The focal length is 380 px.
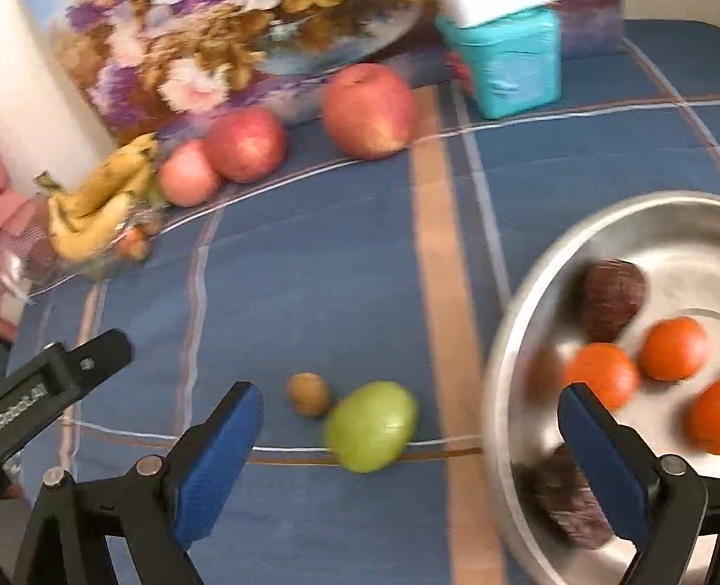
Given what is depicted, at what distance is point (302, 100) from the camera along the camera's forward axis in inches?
13.50

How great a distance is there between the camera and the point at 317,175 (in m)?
0.308

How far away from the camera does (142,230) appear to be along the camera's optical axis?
0.366 metres

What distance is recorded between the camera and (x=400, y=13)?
265mm

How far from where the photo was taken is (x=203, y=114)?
356mm

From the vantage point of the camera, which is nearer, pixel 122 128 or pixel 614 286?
pixel 614 286

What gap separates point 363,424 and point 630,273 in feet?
0.489

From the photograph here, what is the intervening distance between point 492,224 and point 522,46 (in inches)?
5.28

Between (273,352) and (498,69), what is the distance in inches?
9.94

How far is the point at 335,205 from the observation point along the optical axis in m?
0.280

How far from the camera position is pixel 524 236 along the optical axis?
8.07 inches

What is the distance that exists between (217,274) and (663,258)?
322 mm

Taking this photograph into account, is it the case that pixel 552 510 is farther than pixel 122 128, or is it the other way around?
pixel 122 128

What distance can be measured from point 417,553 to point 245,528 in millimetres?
111

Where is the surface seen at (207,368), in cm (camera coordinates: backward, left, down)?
(-26.7, 11.6, 5.7)

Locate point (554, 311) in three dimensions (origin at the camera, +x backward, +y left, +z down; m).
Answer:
(-0.170, -0.096, 0.010)

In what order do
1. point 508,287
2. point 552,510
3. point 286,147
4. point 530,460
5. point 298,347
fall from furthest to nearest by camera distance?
point 286,147 > point 298,347 > point 508,287 > point 530,460 > point 552,510

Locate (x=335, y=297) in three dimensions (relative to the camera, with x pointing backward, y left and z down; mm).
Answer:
(-243, 16, 3)

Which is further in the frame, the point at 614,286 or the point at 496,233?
the point at 496,233

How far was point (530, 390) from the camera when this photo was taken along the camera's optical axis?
16.1cm

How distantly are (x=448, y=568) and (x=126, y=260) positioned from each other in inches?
16.94

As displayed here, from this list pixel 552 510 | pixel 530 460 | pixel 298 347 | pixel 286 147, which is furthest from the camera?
pixel 286 147

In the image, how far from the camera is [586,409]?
0.083m
